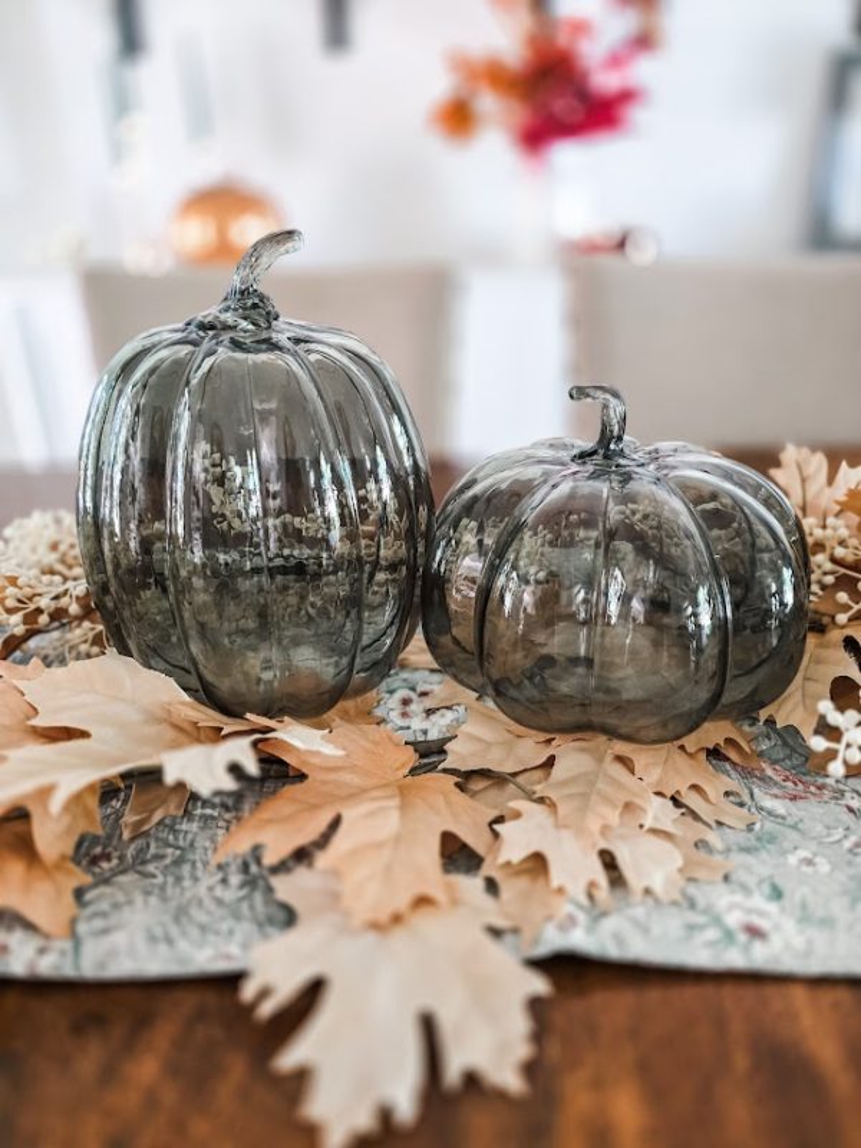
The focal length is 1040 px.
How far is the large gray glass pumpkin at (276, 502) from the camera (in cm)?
45.9
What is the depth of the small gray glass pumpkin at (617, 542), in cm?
43.7
